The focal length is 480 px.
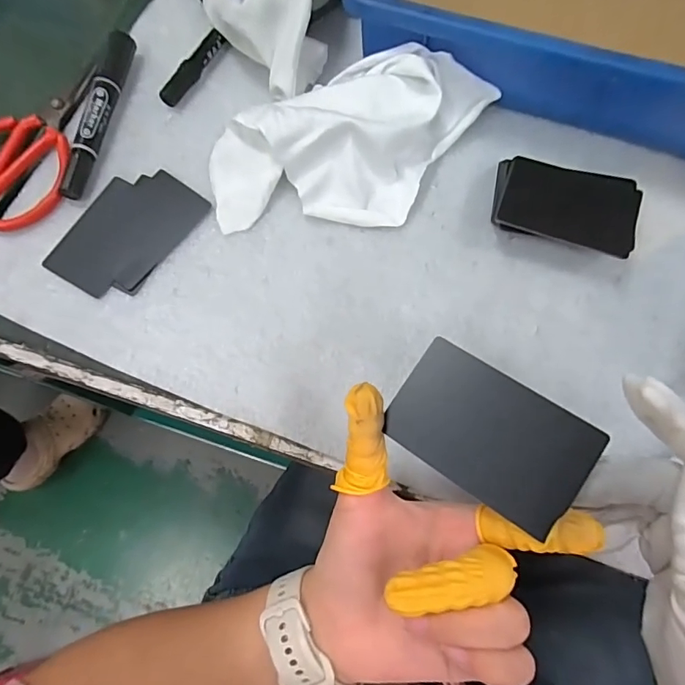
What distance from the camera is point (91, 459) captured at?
1044mm

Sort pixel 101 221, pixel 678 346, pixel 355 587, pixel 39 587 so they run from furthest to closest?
pixel 39 587, pixel 101 221, pixel 678 346, pixel 355 587

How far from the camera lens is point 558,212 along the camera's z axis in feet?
1.041

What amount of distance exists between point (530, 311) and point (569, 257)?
1.97 inches

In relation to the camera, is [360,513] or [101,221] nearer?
[360,513]

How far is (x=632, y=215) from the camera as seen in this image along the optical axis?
31.4cm

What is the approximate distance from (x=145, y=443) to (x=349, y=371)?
88.9 centimetres

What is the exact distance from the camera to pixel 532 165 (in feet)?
1.064

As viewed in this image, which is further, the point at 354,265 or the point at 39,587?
the point at 39,587

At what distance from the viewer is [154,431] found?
1.059 metres

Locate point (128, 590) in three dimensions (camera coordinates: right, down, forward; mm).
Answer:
(-436, 504, 971)

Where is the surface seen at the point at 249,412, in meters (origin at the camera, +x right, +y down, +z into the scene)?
(-0.059, 0.044, 0.303)

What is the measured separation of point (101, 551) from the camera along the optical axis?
3.271ft

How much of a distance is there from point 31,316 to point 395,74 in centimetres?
30.3

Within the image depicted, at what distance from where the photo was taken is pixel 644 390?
0.205 m

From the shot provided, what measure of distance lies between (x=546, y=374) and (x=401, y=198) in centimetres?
15.5

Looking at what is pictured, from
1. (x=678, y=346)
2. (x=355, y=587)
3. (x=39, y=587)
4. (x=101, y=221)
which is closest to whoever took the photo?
(x=355, y=587)

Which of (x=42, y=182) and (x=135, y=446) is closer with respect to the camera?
(x=42, y=182)

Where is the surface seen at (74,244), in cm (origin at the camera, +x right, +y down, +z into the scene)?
(-19.1, -7.0, 34.1)

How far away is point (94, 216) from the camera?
13.74 inches

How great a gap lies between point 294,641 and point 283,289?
20.7 centimetres

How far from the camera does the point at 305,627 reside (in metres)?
0.223

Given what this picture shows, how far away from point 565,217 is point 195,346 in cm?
25.8
